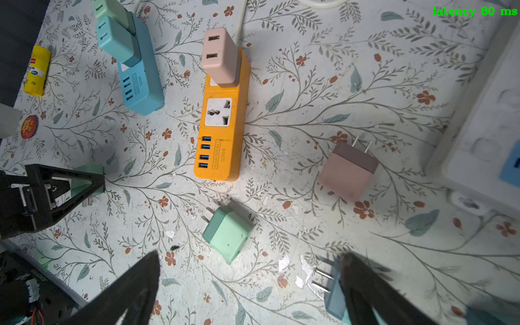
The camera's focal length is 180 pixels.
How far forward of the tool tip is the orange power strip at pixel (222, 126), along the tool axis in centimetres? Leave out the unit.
15.3

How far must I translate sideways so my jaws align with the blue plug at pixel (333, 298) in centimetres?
right by 7.8

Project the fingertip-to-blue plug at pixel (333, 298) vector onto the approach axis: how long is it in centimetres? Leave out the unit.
3.3

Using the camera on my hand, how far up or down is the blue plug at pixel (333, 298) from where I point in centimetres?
down by 9.5

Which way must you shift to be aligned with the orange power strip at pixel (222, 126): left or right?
left

